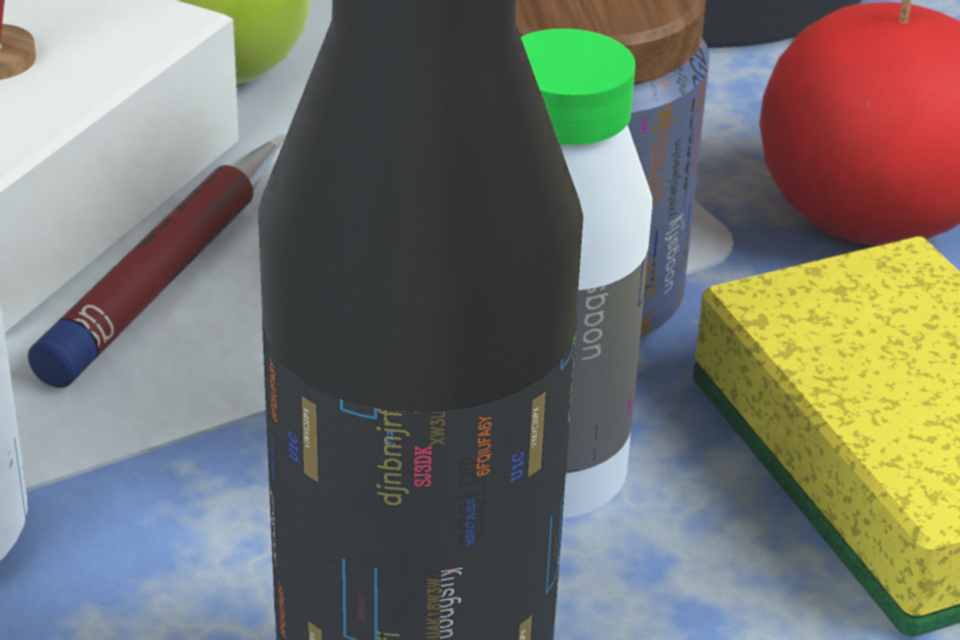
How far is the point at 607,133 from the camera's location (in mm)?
461

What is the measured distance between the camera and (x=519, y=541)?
39.8 centimetres

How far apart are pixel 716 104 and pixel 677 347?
5.36 inches

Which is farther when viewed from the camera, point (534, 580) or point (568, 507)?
point (568, 507)

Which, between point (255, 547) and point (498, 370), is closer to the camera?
point (498, 370)

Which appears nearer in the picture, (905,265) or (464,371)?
(464,371)

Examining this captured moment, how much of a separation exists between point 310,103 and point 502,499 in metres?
0.085

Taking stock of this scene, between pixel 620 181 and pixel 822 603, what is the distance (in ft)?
0.378

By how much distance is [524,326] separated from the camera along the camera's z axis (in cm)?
36.6

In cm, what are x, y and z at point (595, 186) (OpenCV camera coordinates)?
(2.6, -3.0, 46.6)

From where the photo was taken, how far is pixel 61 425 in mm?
540

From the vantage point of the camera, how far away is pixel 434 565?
391mm

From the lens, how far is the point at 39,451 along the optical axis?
1.742 feet

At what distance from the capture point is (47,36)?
2.001 ft

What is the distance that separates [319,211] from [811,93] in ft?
0.867

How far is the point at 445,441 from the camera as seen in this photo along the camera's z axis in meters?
0.373

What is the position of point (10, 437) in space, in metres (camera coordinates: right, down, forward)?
(-0.110, 0.028, 0.482)
